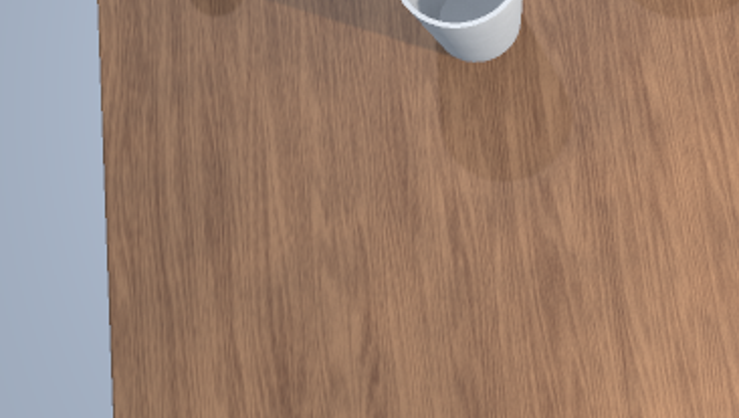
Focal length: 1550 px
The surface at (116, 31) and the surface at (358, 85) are sixteen centimetres apart.
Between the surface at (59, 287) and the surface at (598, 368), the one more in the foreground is the surface at (598, 368).
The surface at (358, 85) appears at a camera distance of ninety-four centimetres.
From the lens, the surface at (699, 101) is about eighty-nine centimetres away.
